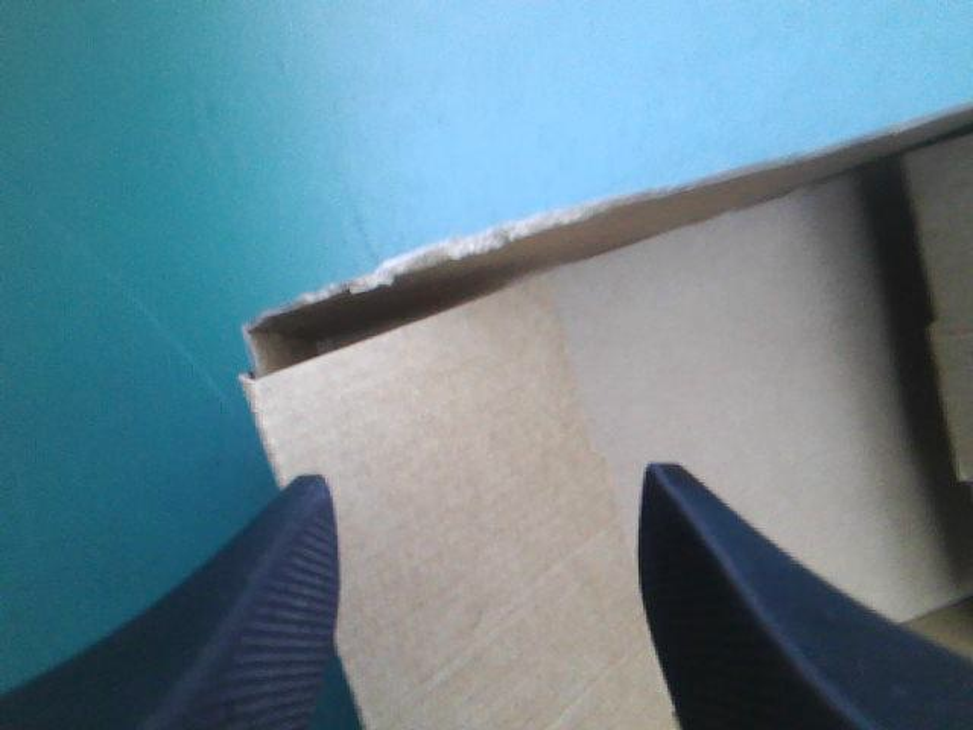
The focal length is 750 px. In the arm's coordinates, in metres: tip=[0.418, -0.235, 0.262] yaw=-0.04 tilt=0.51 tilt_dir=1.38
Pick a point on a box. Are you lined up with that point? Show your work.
Box: at (806, 368)
Spot straight below the gripper: (448, 471)
Gap right in the image ≈ 0.146 m
Gap up in the image ≈ 0.037 m
Image right, in the arm's axes = (cos(yaw), sin(yaw)) = (cos(-0.04), sin(-0.04)) = (0.999, -0.040)
Image up, in the arm's axes = (-sin(yaw), cos(yaw)) = (0.040, 0.999)
Move = gap right · image right + gap up · image up = 0.146 · (0.999, -0.040) + 0.037 · (0.040, 0.999) = (0.147, 0.031) m
Target = tip + move = (0.418, -0.235) + (0.147, 0.031) = (0.565, -0.204) m
Distance to move = √(0.147² + 0.031²) = 0.150 m
Lined up (within 0.02 m)? 0.150 ≥ 0.02, so no
